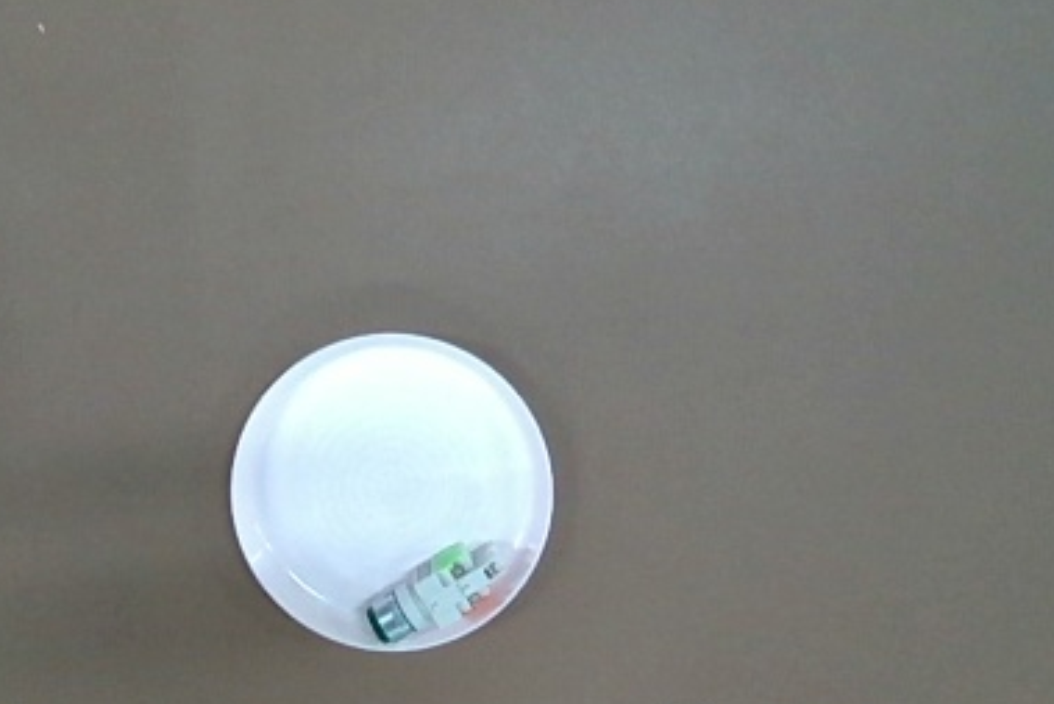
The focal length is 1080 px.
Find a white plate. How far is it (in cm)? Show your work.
Pixel: (390, 449)
Endpoints: (232, 492), (552, 492)
Apparent span = 552 - 232 = 320 px
Actual span ≈ 18.5 cm
Depth = focal length * actual span / apparent span = 1080 * 18.5 / 320 = 62.4 cm
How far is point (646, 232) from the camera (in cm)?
62.1
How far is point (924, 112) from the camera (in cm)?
61.2
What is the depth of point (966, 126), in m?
0.612
